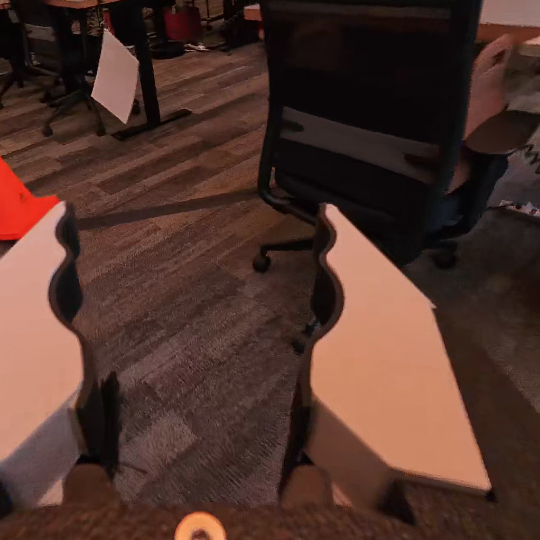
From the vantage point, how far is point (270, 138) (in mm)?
1156

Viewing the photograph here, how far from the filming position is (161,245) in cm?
168.3

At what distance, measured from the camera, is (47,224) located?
107 millimetres

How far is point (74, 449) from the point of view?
6.8 centimetres

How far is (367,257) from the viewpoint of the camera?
11.1 cm

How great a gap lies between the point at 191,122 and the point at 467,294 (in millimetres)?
1984

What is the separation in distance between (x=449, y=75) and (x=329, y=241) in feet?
2.65

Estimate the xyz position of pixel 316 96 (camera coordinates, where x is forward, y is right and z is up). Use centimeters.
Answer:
(101.1, 9.9, 41.3)

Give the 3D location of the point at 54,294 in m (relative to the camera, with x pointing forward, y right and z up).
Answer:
(0.088, -0.048, -0.005)

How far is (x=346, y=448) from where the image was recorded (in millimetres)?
72

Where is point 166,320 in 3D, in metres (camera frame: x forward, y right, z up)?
(1.375, -0.350, -0.161)

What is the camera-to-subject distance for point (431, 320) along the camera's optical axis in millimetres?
94

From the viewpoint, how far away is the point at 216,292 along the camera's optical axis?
148.6 cm

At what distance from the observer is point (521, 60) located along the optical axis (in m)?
2.92
